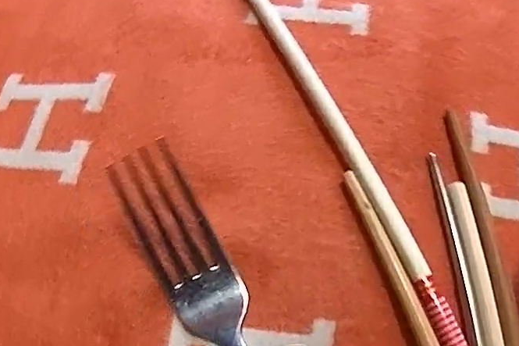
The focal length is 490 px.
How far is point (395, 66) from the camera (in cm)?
16.3
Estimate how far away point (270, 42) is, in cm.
16.5
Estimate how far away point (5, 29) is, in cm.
17.1
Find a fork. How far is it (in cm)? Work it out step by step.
Location: (181, 245)
Edges: (177, 316), (242, 280)
Span in the image = sqrt((242 - 177)^2 + (316 - 280)^2) = 74 px
True span: about 2.1 cm
Depth = focal length * true span / span in the image = 490 * 2.1 / 74 = 13.9 cm
